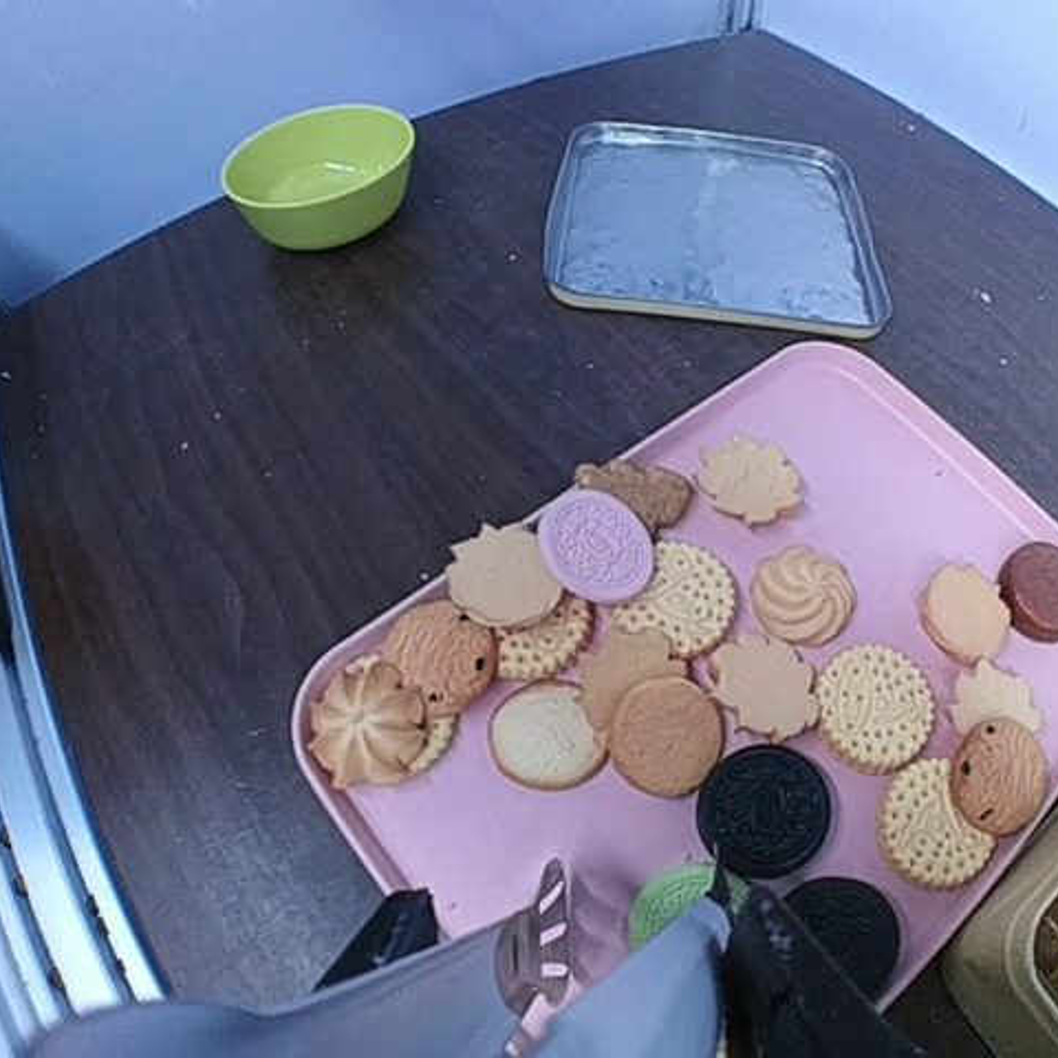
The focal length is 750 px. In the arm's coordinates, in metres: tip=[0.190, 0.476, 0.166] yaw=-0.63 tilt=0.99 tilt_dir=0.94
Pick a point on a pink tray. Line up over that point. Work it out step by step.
Pink tray: pixel (902, 494)
Spot straight below the gripper: (578, 944)
Error right in the picture ≈ 0.145 m
Error up in the picture ≈ 0.175 m
Picture right, in the arm's axes = (cos(yaw), sin(yaw)) = (cos(-0.63), sin(-0.63)) = (0.808, -0.589)
Picture up, in the arm's axes = (-sin(yaw), cos(yaw)) = (0.589, 0.808)
Move = error right × picture right + error up × picture up = 0.145 × (0.808, -0.589) + 0.175 × (0.589, 0.808) = (0.220, 0.056) m
New position = tip + move = (0.190, 0.476) + (0.220, 0.056) = (0.410, 0.532) m
Length of the move = √(0.220² + 0.056²) = 0.227 m
Lined up to begin with (within 0.02 m)? 0.227 ≥ 0.02, so no
